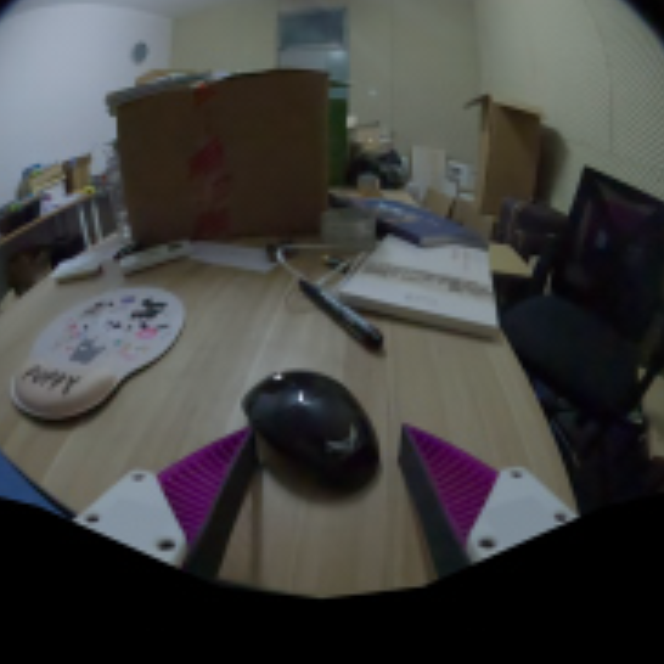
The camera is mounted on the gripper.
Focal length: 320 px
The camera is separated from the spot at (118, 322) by 32.0 cm.
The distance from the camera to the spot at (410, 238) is 49.2 cm.
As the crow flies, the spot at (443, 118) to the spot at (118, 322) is 373.4 cm.
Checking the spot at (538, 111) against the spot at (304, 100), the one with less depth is the spot at (304, 100).
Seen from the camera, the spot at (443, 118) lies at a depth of 280.4 cm.
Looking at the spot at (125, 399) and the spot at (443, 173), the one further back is the spot at (443, 173).
